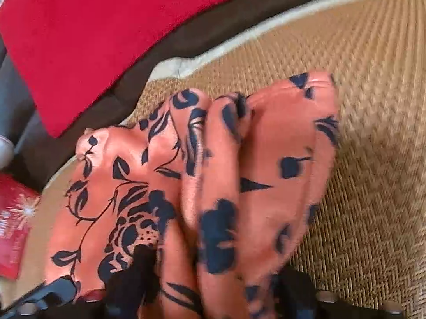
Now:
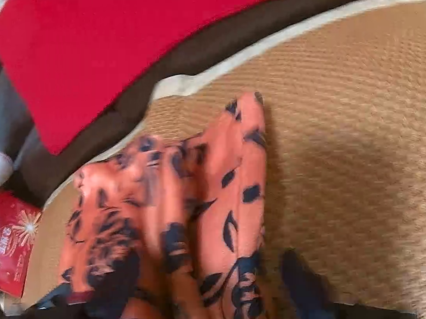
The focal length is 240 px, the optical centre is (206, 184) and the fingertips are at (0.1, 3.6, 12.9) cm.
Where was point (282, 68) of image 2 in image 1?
[276, 51]
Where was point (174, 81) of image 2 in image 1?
[171, 64]
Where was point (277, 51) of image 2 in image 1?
[273, 35]
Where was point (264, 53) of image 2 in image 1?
[260, 37]
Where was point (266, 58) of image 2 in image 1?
[261, 42]
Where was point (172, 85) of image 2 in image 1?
[168, 68]
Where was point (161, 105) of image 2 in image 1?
[155, 87]
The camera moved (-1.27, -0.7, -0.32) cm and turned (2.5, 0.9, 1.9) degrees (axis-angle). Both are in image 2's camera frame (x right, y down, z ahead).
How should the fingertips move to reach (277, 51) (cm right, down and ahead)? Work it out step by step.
In image 1: (273, 35)
Lens distortion: large, but it mostly cancels out here
Corrected for the turn = (273, 35) rotated by (-2.5, -0.9, -1.9) degrees = (263, 48)
Parallax in x = 263 − 277 = -14 px
Pixels from centre = 263 − 206 = 57 px
Depth = (focal length × move right − pixels from centre × move ahead) ÷ parallax = (240 × (-1.27) − 57 × (-0.32)) ÷ (-14) = (-304.8 − (-18.24)) ÷ (-14) = -286.56 ÷ (-14) = 20.5 cm
Right of the camera ≈ 7.2 cm
Down from the camera ≈ -13.3 cm
From the fingertips = (right, down, depth) − fingertips = (7.2, -13.3, 20.5) − (0.1, 3.6, 12.9) = (7.1, -16.9, 7.6) cm
Between the fingers? no
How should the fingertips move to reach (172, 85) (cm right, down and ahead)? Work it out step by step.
In image 1: (168, 68)
Lens distortion: large, but it mostly cancels out here
Corrected for the turn = (168, 68) rotated by (-2.5, -0.9, -1.9) degrees = (161, 82)
Parallax in x = 161 − 172 = -11 px
Pixels from centre = 161 − 206 = -45 px
Depth = (focal length × move right − pixels from centre × move ahead) ÷ parallax = (240 × (-1.27) − (-45) × (-0.32)) ÷ (-11) = (-304.8 − 14.4) ÷ (-11) = -319.2 ÷ (-11) = 29.0 cm
Right of the camera ≈ -4.4 cm
Down from the camera ≈ -12.8 cm
From the fingertips = (right, down, depth) − fingertips = (-4.4, -12.8, 29.0) − (0.1, 3.6, 12.9) = (-4.5, -16.4, 16.1) cm
Between the fingers? no
